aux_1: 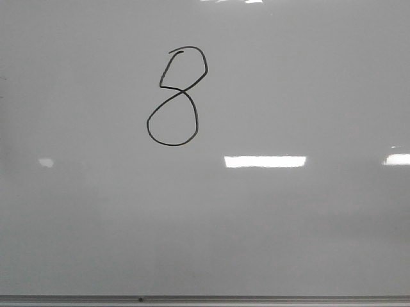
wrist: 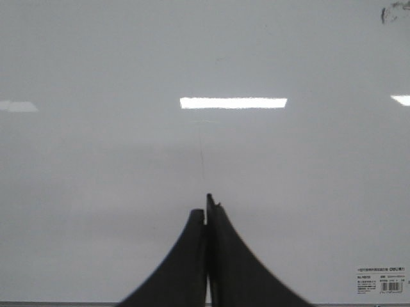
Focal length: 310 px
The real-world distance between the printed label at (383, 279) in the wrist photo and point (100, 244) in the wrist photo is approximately twenty-eight centimetres.
